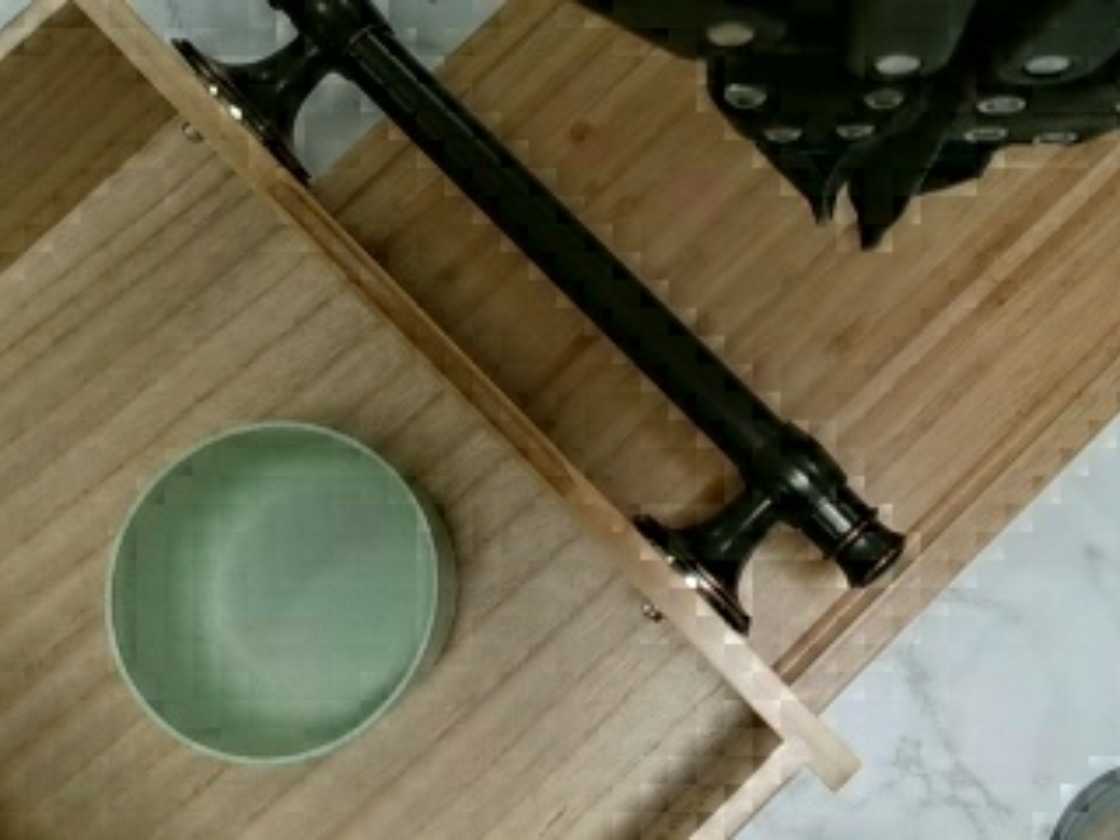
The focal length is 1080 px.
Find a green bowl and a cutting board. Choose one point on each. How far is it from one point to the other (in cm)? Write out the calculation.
Green bowl: pixel (278, 589), depth: about 40.4 cm
Cutting board: pixel (967, 299), depth: about 43.5 cm
Gap in the image plane: about 28.9 cm
Depth gap = 43.5 - 40.4 = 3.1 cm
Total distance = sqrt(gap in the image plane^2 + depth gap^2) = sqrt(28.9^2 + 3.1^2) = 29.1 cm
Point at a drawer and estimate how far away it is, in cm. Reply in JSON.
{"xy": [96, 351], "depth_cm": 42.8}
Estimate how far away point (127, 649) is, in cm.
35.6
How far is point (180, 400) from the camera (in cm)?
42.4
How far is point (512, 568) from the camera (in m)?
0.41
